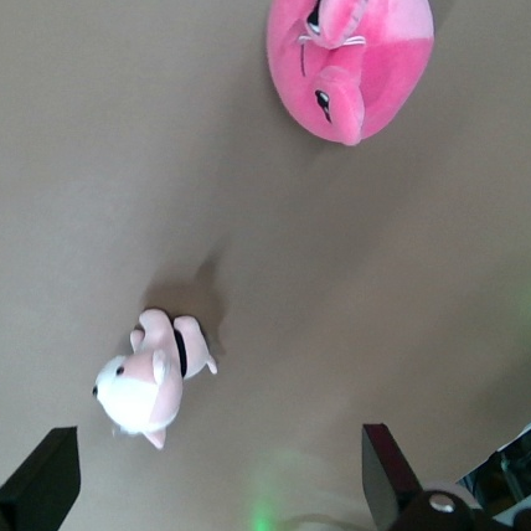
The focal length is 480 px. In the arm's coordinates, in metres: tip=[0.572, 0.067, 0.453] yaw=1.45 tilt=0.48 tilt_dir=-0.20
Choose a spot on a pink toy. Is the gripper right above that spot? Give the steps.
Pink toy: at (350, 35)
Going straight down, the gripper lands at: (253, 85)
Gap right in the picture: about 0.076 m
Gap up in the picture: about 0.080 m
Picture right, in the arm's axes = (cos(yaw), sin(yaw)) = (cos(1.45), sin(1.45)) = (0.121, 0.993)
Picture up, in the arm's axes = (-sin(yaw), cos(yaw)) = (-0.993, 0.121)
Move = gap right * picture right + gap up * picture up = 0.076 * (0.121, 0.993) + 0.080 * (-0.993, 0.121) = (-0.070, 0.085) m
New position = tip + move = (0.572, 0.067) + (-0.070, 0.085) = (0.502, 0.152) m
Distance to move = sqrt((-0.070)^2 + 0.085^2) = 0.110 m
Lined up (within 0.02 m)? 0.110 >= 0.02, so no
